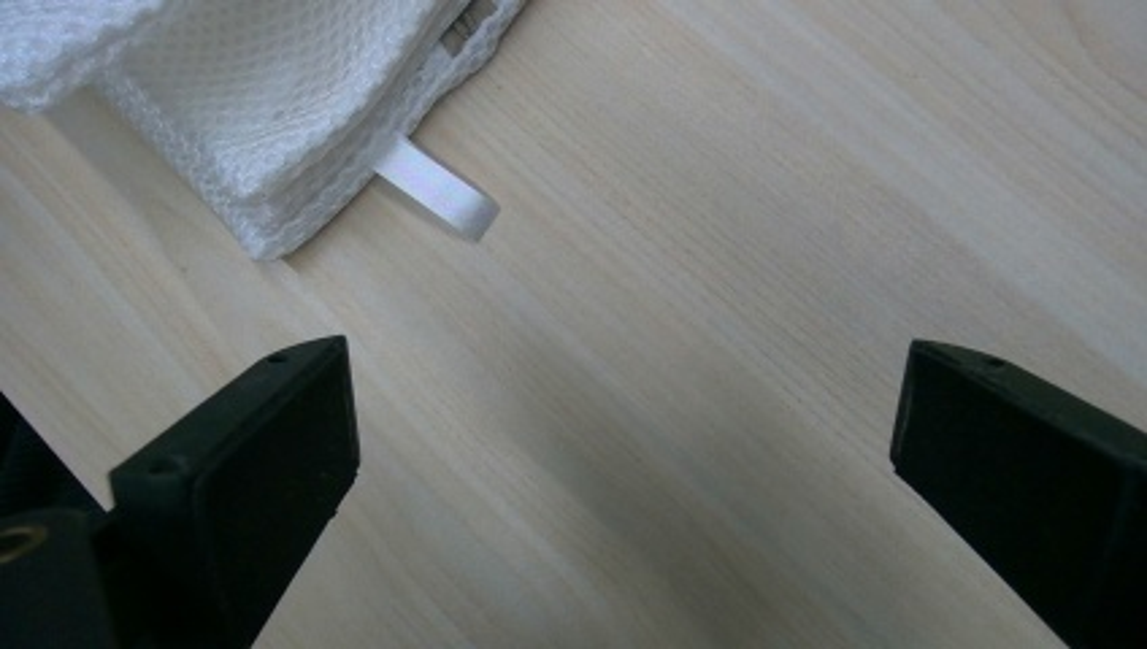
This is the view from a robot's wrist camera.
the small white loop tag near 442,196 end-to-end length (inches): 1
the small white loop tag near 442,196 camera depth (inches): 6
